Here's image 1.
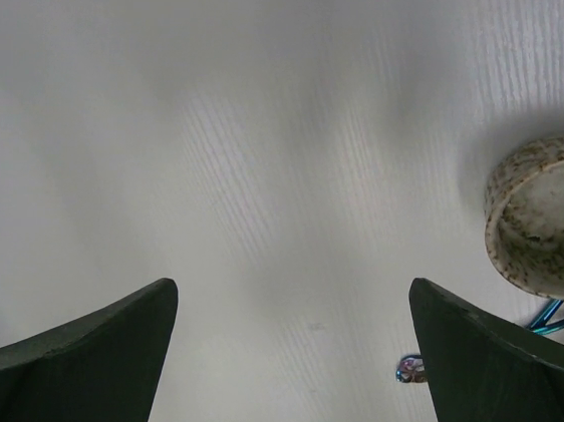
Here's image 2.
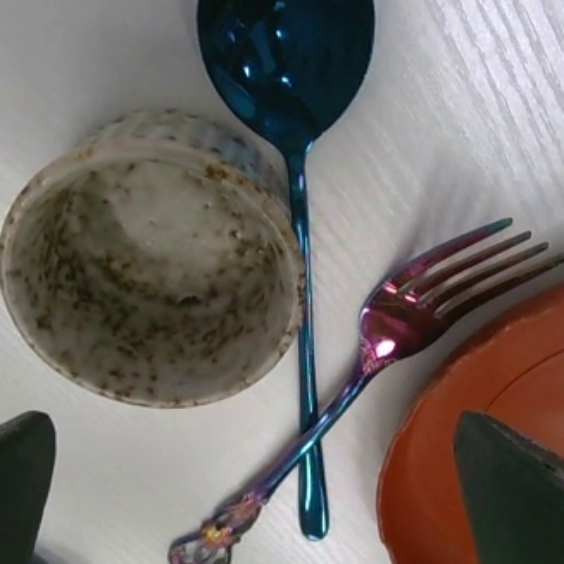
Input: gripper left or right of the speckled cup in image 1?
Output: Left
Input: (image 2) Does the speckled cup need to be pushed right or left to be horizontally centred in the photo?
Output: Right
